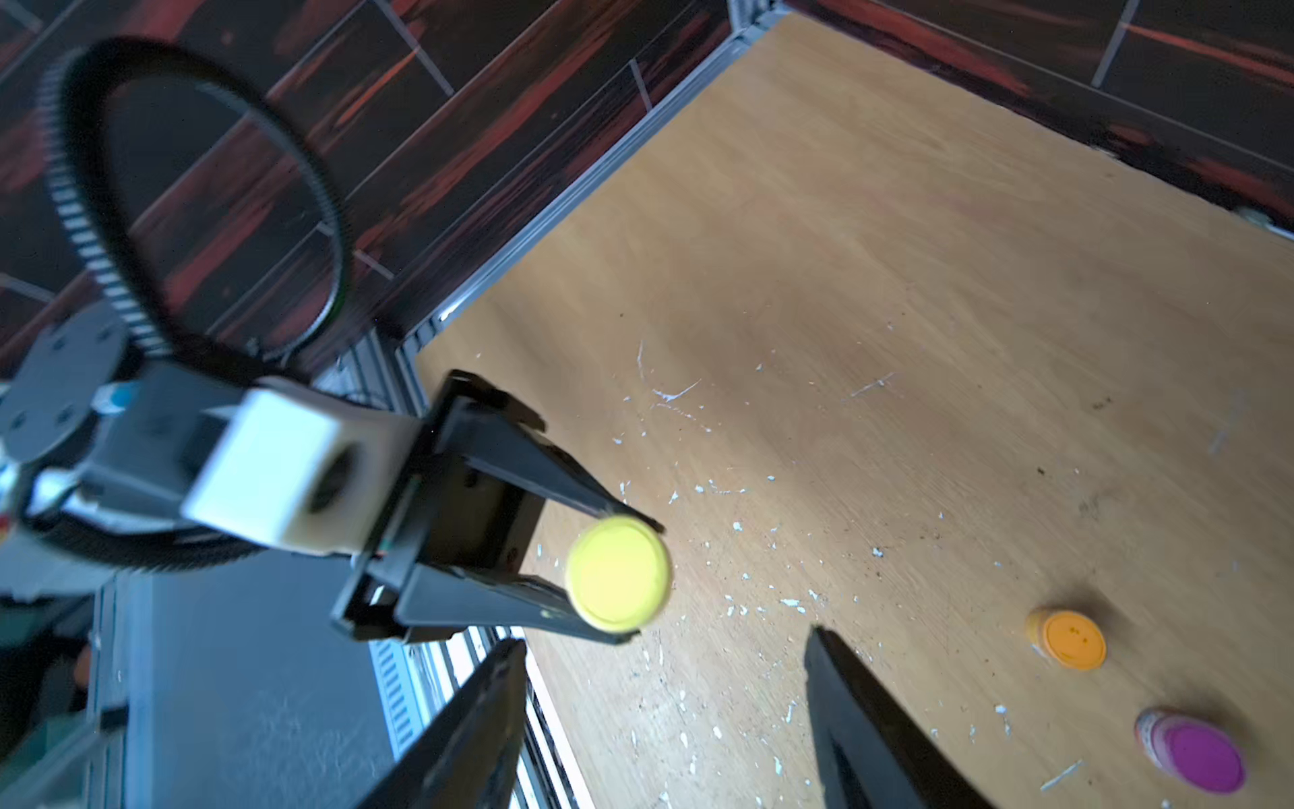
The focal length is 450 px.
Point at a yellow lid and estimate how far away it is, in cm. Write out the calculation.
Pixel: (617, 565)
Opposite edges: (573, 605), (663, 545)
Span in the image = √((663 - 573)² + (605 - 545)²) = 108 px
Physical span ≈ 3.3 cm
Distance = focal length × physical span / span in the image = 450 × 3.3 / 108 = 13.8 cm
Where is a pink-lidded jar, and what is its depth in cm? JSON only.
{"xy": [1188, 748], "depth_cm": 25.8}
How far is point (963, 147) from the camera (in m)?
0.462
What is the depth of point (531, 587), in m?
0.171
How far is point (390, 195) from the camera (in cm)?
59.9
